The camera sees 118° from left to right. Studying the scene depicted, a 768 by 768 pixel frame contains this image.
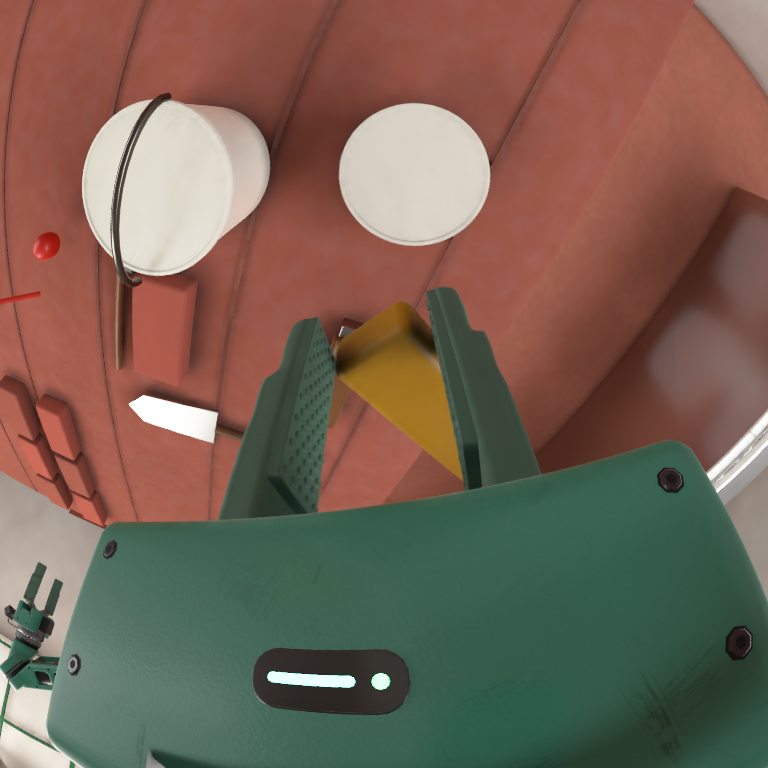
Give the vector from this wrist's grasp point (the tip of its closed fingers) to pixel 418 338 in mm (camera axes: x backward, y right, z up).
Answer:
(17, 14, -12)

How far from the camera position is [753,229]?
87.6 centimetres

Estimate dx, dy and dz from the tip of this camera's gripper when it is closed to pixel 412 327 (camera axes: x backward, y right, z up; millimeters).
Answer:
(19, 12, -9)

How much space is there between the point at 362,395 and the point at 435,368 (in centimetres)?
3.0

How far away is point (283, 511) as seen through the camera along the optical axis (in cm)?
8.1

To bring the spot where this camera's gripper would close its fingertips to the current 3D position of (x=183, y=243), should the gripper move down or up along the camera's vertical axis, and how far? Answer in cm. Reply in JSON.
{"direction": "up", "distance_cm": 13.3}

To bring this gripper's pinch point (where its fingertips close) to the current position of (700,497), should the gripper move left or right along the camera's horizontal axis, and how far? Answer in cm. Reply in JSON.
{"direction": "right", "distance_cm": 4.4}

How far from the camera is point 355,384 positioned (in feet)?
0.452

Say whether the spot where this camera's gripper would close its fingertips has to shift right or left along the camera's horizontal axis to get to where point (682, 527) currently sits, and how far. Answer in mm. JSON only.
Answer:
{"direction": "right", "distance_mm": 40}

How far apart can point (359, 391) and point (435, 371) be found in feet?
0.097

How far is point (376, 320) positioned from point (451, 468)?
85 millimetres

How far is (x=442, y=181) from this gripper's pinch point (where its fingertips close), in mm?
345

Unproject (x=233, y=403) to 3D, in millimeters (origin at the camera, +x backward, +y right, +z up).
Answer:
(-749, -321, -42)

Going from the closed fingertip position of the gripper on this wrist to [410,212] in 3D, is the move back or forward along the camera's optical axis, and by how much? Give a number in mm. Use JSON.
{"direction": "forward", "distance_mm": 284}

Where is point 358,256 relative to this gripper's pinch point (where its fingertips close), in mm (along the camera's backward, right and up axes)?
(-410, -37, 170)

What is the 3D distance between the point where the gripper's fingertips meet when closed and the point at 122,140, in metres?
0.399

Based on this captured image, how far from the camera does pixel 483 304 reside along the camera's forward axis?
1.987 feet

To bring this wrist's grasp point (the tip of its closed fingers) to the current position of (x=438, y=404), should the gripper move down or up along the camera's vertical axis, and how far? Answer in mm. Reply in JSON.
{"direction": "down", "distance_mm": 36}

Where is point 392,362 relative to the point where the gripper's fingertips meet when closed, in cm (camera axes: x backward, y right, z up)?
(1.2, 0.5, -2.0)

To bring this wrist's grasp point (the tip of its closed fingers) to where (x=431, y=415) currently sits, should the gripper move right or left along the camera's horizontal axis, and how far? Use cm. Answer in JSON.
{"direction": "right", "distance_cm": 2.2}
